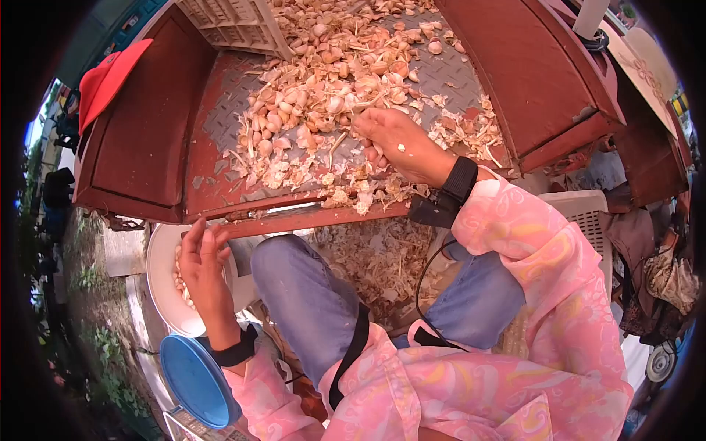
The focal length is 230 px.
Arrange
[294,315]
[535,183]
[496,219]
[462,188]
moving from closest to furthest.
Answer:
1. [462,188]
2. [496,219]
3. [294,315]
4. [535,183]

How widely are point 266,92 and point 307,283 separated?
341 millimetres

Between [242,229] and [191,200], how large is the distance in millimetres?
148

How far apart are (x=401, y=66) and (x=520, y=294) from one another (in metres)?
0.433

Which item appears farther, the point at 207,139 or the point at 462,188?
the point at 207,139

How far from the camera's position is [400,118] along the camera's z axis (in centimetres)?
22.2

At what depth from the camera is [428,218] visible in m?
0.256

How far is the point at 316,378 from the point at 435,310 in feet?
0.861

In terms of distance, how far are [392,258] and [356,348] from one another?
1.129ft

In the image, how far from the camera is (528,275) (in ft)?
0.700

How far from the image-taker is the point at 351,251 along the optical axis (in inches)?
27.68

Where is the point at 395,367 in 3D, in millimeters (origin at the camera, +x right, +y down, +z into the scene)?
(44, 191, 259)

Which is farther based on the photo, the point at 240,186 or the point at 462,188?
the point at 240,186

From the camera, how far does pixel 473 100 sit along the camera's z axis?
13.37 inches

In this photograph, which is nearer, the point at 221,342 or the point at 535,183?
the point at 221,342

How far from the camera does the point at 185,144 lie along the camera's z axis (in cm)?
33.1

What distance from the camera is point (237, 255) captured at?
562 millimetres

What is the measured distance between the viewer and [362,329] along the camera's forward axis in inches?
15.54

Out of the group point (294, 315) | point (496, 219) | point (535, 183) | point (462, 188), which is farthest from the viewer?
point (535, 183)

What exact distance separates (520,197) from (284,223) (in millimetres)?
316

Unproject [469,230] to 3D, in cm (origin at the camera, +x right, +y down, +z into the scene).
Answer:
(12.3, 0.7, 24.0)

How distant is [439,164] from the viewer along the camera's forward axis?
214 mm

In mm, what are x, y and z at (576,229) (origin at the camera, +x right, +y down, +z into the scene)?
(242, 5, 169)
